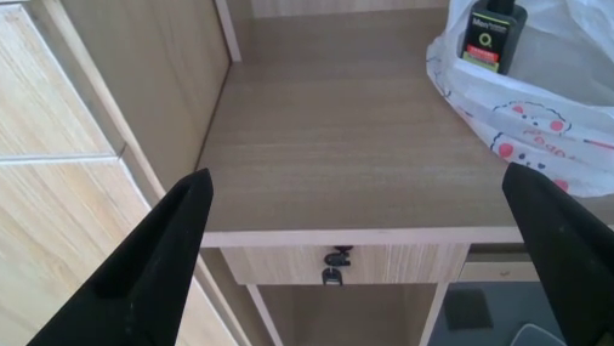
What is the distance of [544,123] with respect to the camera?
0.40 metres

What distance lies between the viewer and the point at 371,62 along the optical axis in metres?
0.60

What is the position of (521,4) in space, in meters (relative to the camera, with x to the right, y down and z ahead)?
(0.287, -0.225, 0.533)

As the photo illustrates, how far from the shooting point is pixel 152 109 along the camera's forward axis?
39.0 cm

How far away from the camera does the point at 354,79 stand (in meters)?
0.57

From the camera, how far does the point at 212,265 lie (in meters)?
0.52

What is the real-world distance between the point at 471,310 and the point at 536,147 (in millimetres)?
726

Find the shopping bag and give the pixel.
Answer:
[574,92]

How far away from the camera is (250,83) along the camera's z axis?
589 mm

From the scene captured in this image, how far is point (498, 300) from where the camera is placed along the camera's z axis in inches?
39.53

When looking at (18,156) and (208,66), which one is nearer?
(18,156)

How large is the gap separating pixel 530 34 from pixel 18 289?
78.1cm

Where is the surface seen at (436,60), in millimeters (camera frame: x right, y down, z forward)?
(172, -148, 531)

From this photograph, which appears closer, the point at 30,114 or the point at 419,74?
the point at 30,114

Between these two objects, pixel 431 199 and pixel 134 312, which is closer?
pixel 134 312

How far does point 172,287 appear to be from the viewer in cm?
9.6

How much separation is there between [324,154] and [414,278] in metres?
0.20

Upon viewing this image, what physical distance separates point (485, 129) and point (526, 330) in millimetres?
751
